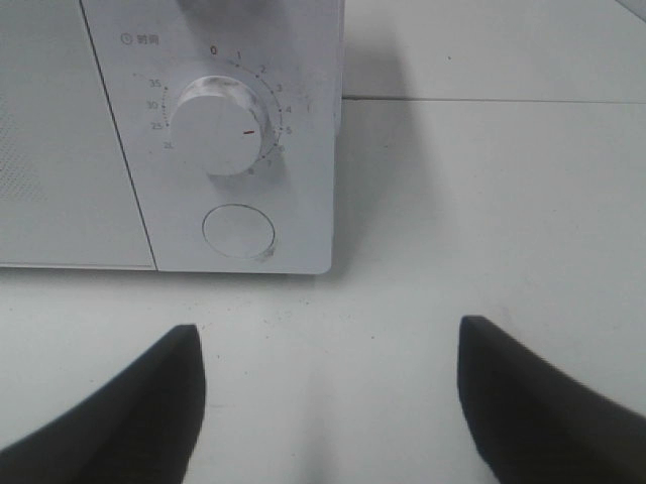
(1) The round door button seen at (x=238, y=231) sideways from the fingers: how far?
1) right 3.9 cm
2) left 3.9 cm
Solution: 2) left 3.9 cm
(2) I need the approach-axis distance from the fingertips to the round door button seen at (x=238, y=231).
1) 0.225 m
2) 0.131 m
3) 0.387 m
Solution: 2) 0.131 m
